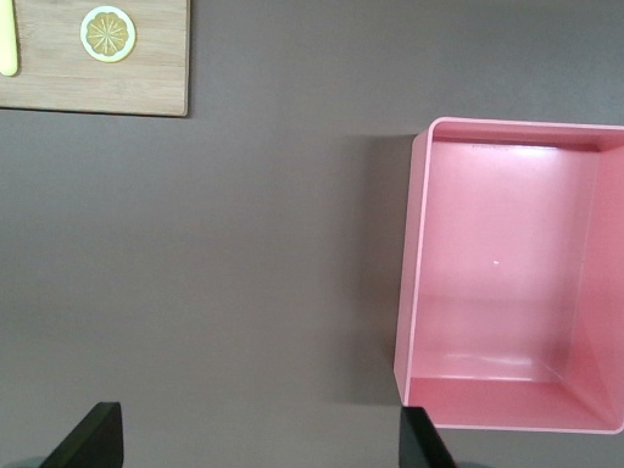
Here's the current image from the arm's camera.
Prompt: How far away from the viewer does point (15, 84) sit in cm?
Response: I'd say 51.1 cm.

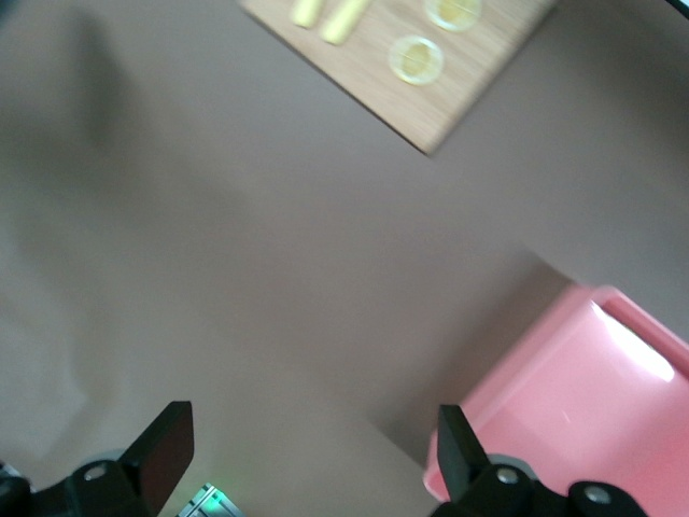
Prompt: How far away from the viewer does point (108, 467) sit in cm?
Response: I'd say 10.7 cm.

